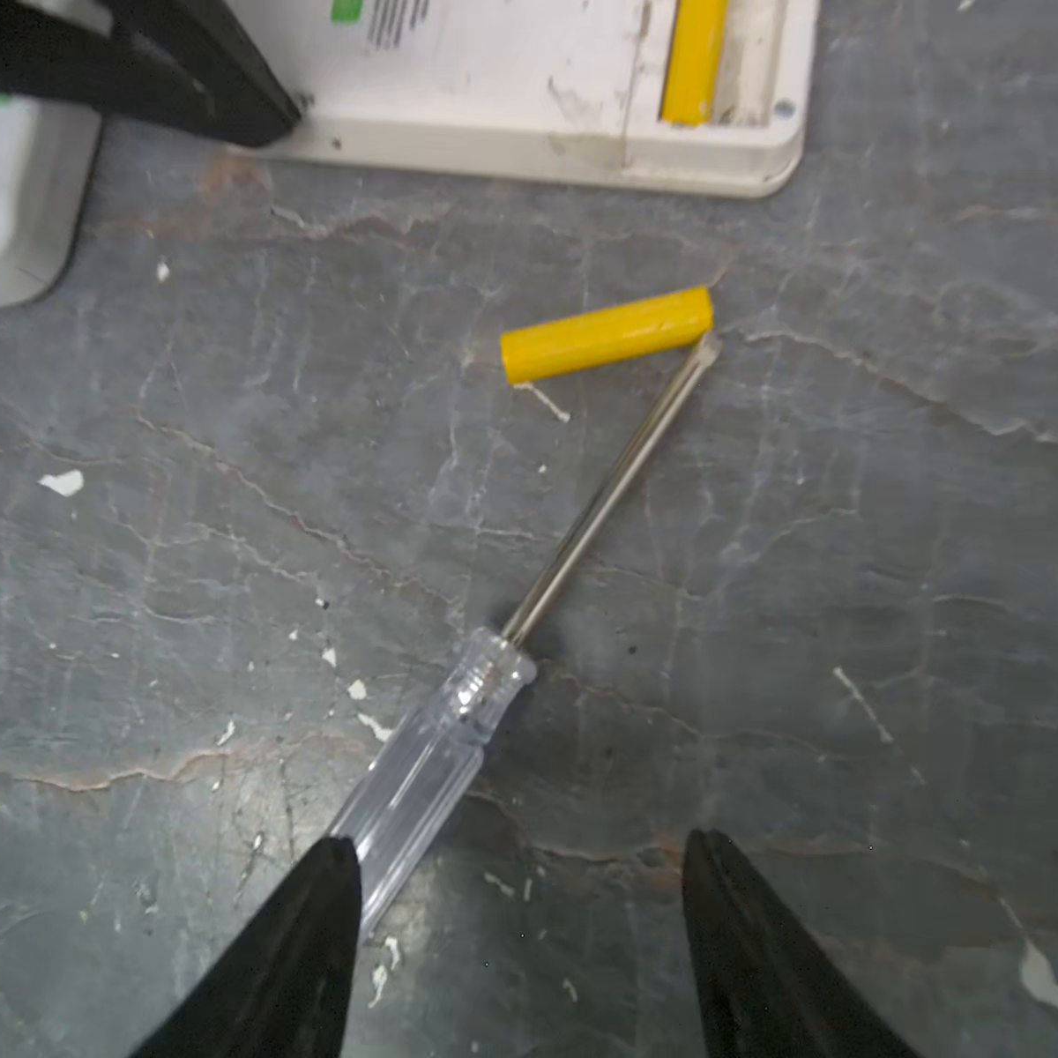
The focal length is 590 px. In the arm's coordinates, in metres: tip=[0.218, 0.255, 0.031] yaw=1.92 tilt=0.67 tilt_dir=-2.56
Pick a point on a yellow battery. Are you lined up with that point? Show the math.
Yellow battery: pixel (593, 339)
Going straight down, the gripper lands at: (533, 823)
Gap right in the picture ≈ 0.014 m
Gap up in the picture ≈ 0.089 m
Picture right, in the arm's axes = (cos(yaw), sin(yaw)) = (cos(1.92), sin(1.92)) = (-0.342, 0.940)
Picture up, in the arm's axes = (-sin(yaw), cos(yaw)) = (-0.940, -0.342)
Move = gap right × picture right + gap up × picture up = 0.014 × (-0.342, 0.940) + 0.089 × (-0.940, -0.342) = (-0.088, -0.017) m
Target = tip + move = (0.218, 0.255) + (-0.088, -0.017) = (0.130, 0.238) m
Distance to move = √((-0.088)² + (-0.017)²) = 0.090 m
Lined up (within 0.02 m)? 0.090 ≥ 0.02, so no
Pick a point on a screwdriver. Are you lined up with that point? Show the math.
Screwdriver: pixel (399, 806)
Going straight down, the gripper lands at: (533, 823)
Gap right in the picture ≈ -0.025 m
Gap up in the picture ≈ 0.004 m
Picture right, in the arm's axes = (cos(yaw), sin(yaw)) = (cos(1.92), sin(1.92)) = (-0.342, 0.940)
Picture up, in the arm's axes = (-sin(yaw), cos(yaw)) = (-0.940, -0.342)
Move = gap right × picture right + gap up × picture up = -0.025 × (-0.342, 0.940) + 0.004 × (-0.940, -0.342) = (0.005, -0.025) m
Target = tip + move = (0.218, 0.255) + (0.005, -0.025) = (0.223, 0.230) m
Distance to move = √(0.005² + (-0.025)²) = 0.025 m
Lined up (within 0.02 m)? 0.025 ≥ 0.02, so no
